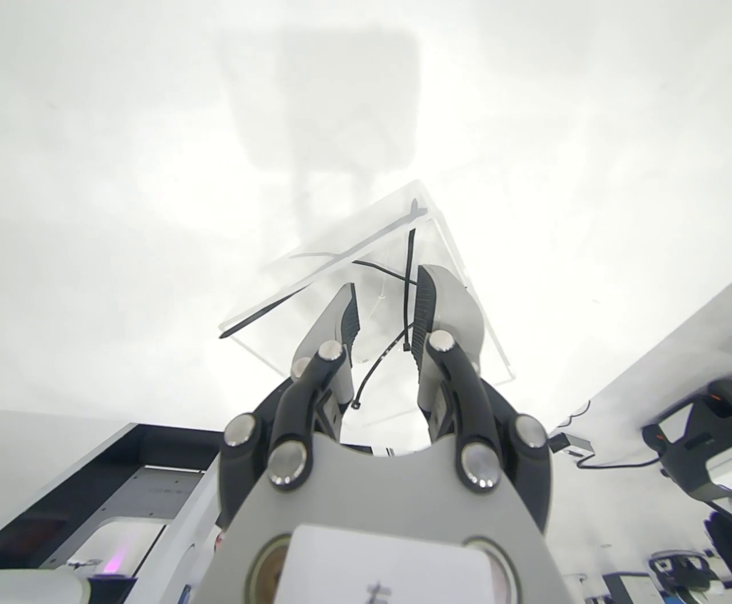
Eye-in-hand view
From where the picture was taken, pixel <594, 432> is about 1547 mm away.
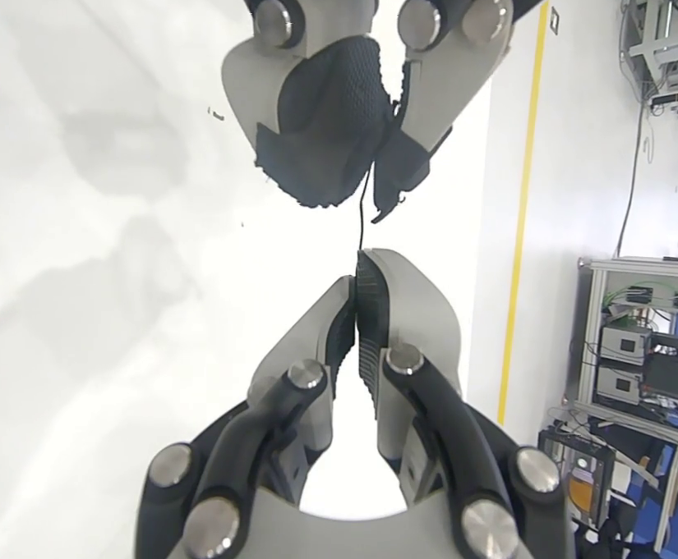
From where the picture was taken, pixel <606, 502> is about 2545 mm away.
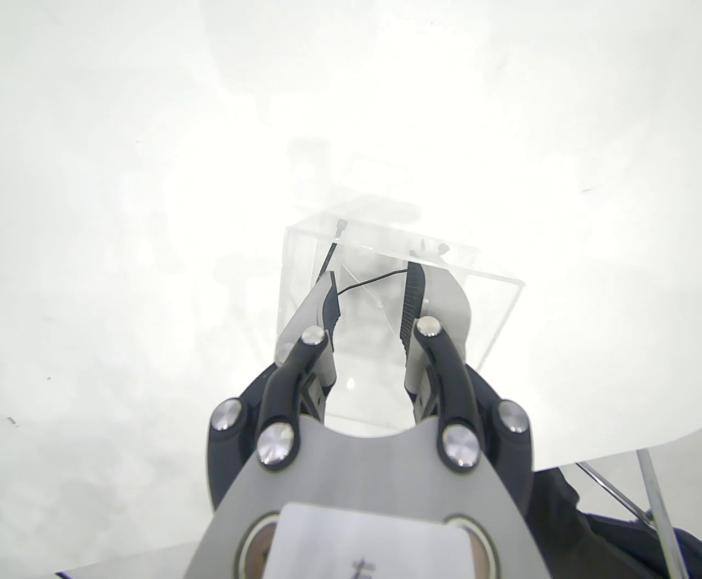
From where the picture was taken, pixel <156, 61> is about 105 mm away.
